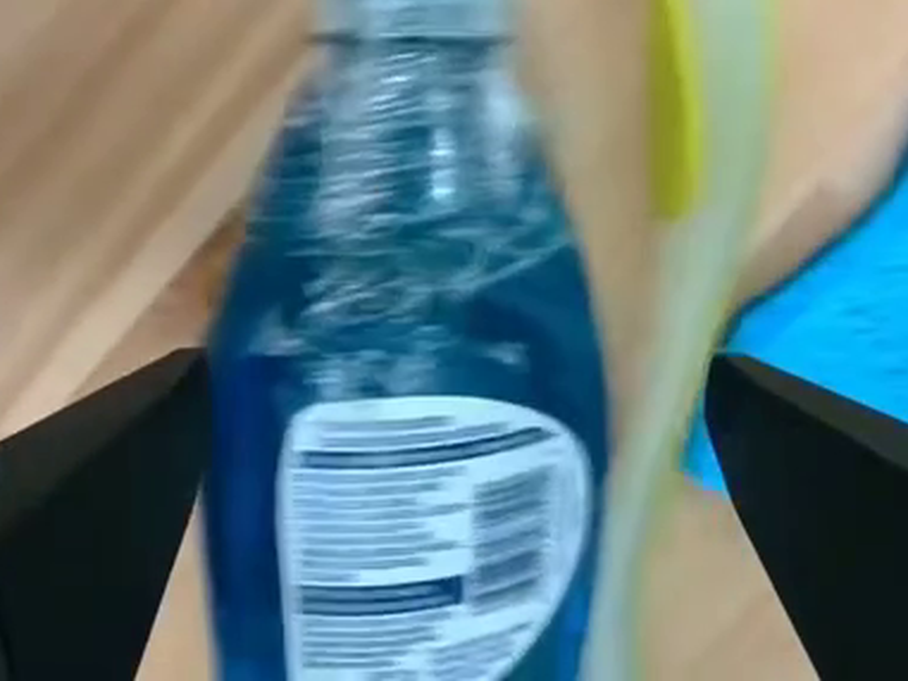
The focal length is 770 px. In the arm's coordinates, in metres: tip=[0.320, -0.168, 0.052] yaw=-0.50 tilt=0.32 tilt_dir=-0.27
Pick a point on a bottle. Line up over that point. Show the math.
Bottle: at (411, 439)
Where the gripper would land: (474, 391)
Offset right in the image ≈ -0.011 m
Offset up in the image ≈ -0.004 m
Image right, in the arm's axes = (cos(yaw), sin(yaw)) = (cos(-0.50), sin(-0.50)) = (0.878, -0.479)
Image up, in the arm's axes = (-sin(yaw), cos(yaw)) = (0.479, 0.878)
Move = offset right × image right + offset up × image up = -0.011 × (0.878, -0.479) + (-0.004) × (0.479, 0.878) = (-0.012, 0.002) m
New position = tip + move = (0.320, -0.168) + (-0.012, 0.002) = (0.308, -0.166) m
Length of the move = √((-0.012)² + 0.002²) = 0.012 m
Lined up to begin with (within 0.02 m)? 0.012 < 0.02, so yes
